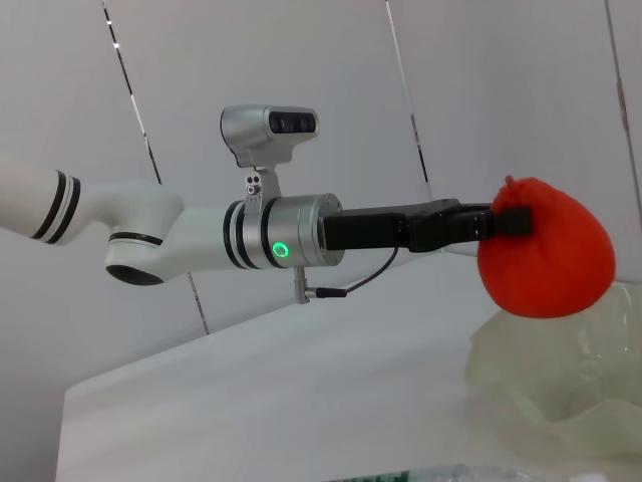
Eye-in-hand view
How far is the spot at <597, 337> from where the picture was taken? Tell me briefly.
516 mm or so.
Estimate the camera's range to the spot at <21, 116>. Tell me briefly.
The spot at <21, 116> sits about 795 mm away.
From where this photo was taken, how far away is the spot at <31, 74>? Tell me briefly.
About 792 mm.
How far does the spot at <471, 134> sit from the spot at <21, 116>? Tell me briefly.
That's roughly 597 mm.
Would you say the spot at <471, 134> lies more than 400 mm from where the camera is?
Yes
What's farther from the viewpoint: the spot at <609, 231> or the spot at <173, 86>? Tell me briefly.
The spot at <173, 86> is the farther one.
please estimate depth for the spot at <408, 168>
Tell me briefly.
Maybe 976 mm.
